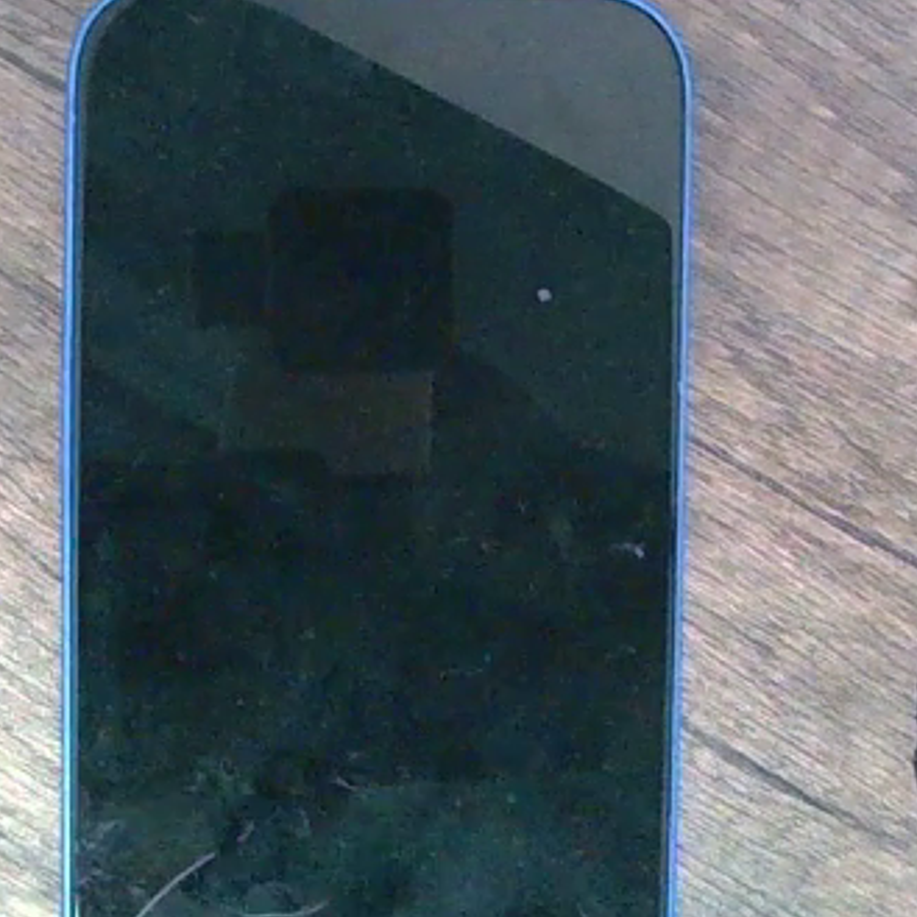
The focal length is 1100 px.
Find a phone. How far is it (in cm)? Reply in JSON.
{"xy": [377, 216], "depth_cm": 12.5}
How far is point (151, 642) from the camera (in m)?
0.125
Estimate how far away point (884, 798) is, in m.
0.138
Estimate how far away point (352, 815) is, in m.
0.127
